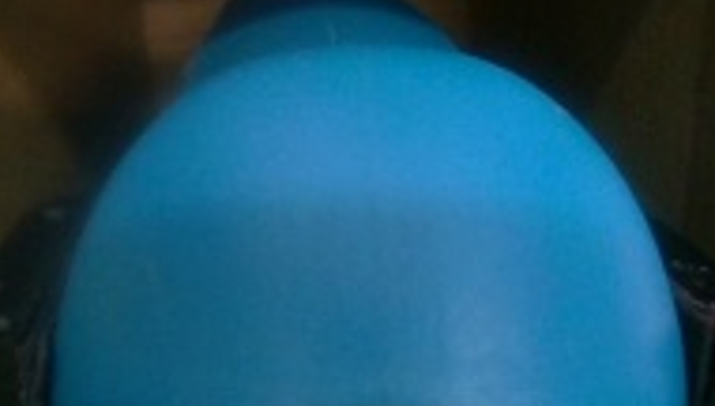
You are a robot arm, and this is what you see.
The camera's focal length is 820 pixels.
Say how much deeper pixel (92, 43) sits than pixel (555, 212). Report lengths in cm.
9.2
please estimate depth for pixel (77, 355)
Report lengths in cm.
6.9
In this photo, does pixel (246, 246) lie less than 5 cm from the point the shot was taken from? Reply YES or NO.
NO
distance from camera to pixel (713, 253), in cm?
9.0
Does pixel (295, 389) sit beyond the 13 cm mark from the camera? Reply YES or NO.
NO
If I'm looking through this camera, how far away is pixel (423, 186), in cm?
6.8
